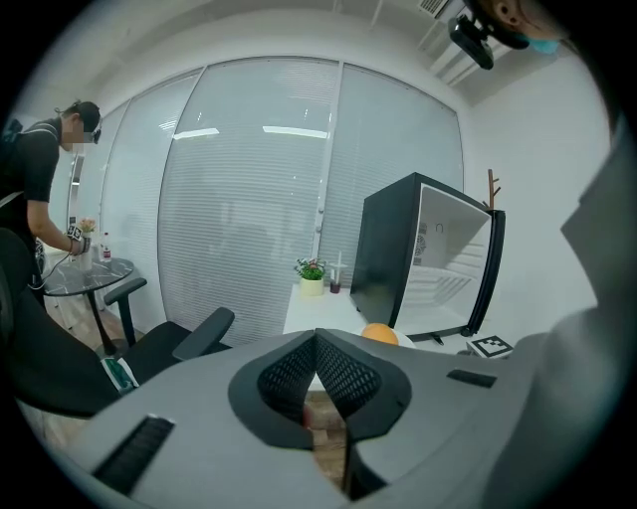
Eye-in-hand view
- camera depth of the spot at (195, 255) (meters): 0.788
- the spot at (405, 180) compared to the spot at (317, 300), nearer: spot at (405, 180)
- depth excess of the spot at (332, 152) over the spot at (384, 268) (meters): 0.326
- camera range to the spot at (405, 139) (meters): 0.761
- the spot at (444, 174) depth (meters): 0.814
